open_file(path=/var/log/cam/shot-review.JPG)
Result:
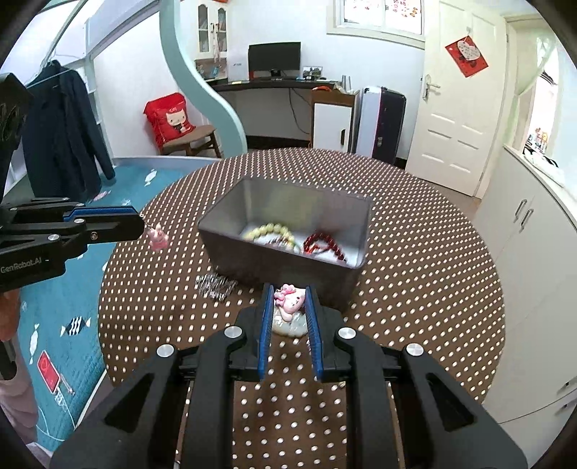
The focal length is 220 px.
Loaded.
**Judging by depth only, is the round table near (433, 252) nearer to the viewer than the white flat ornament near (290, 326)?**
no

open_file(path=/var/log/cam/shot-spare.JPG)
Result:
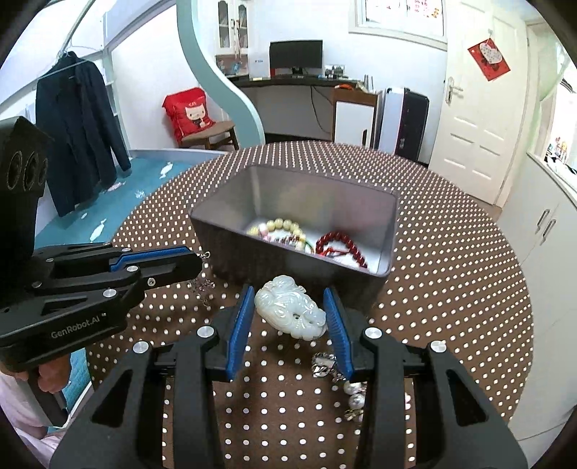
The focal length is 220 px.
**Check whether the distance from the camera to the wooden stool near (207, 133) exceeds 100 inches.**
no

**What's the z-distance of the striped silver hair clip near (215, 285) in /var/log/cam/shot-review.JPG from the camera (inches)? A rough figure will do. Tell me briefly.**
The camera is 9 inches from the striped silver hair clip near (215, 285) in /var/log/cam/shot-review.JPG.

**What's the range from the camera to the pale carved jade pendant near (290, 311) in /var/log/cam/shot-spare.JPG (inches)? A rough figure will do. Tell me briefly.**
Looks like 5 inches.

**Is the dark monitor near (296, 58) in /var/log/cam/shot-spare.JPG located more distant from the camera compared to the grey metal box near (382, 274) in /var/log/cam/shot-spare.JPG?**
yes

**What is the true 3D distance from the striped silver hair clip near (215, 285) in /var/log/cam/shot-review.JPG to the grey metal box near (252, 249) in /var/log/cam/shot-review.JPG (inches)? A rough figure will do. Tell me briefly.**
About 3 inches apart.

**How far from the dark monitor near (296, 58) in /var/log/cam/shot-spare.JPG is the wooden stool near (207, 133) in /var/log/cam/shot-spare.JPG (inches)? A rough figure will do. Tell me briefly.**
Close to 43 inches.

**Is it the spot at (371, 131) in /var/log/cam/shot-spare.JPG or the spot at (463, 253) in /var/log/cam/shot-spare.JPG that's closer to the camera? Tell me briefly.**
the spot at (463, 253) in /var/log/cam/shot-spare.JPG

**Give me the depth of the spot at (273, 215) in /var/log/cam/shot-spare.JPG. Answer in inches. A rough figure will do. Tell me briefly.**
Around 10 inches.

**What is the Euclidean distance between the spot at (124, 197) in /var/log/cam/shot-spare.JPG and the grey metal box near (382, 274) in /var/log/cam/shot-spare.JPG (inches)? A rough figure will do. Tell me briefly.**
Roughly 46 inches in a straight line.

